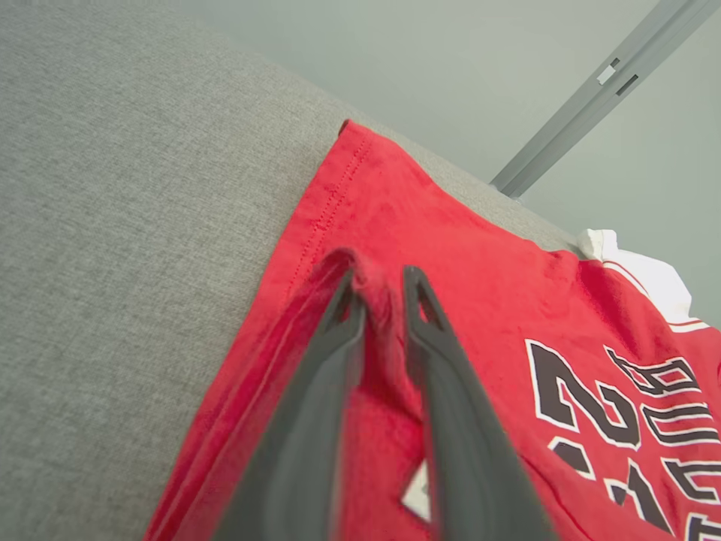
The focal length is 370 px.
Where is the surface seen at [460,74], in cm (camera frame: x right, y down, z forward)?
(15.3, -29.9, 53.8)

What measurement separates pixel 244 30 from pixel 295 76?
1.125ft

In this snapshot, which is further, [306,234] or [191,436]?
[306,234]

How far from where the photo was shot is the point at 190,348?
0.124m

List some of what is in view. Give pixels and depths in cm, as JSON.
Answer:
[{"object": "garment", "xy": [493, 300], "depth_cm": 20.8}]

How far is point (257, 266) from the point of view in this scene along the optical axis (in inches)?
6.04

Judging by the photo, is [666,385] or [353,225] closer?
[353,225]

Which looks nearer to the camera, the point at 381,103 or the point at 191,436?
the point at 191,436

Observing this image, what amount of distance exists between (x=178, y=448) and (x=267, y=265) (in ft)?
0.232

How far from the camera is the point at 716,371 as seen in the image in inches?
11.24

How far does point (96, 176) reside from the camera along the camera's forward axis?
0.473 feet

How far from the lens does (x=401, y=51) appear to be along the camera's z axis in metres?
0.526

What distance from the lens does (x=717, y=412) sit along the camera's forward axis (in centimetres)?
24.2

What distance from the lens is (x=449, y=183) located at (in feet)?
0.957

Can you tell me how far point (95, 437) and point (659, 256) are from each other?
3.119ft

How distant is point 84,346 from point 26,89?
12.6 centimetres

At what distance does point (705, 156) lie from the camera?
57.5cm

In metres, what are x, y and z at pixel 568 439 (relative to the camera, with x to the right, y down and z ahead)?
(0.100, 0.081, 0.172)
